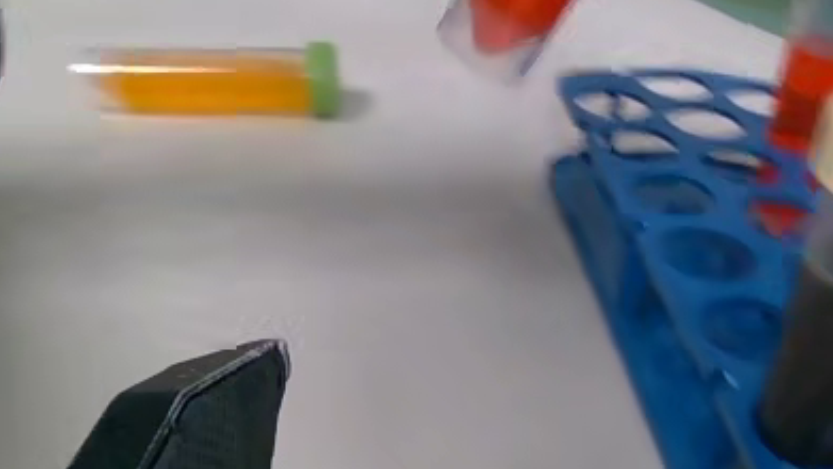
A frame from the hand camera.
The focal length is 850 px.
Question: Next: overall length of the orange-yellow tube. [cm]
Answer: 11.2 centimeters

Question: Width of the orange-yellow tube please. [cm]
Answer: 3.0 centimeters

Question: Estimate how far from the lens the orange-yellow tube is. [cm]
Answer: 38.8 centimeters

